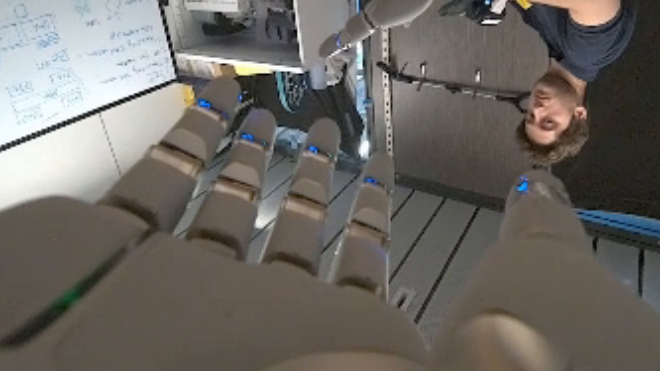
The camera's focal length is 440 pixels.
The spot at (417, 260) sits 201 cm from the camera.
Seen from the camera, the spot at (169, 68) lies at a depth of 221 cm.
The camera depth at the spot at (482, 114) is 203 cm.
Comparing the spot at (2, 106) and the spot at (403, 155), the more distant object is the spot at (403, 155).
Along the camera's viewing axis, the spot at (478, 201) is 226 cm out.
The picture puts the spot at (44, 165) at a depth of 212 cm.
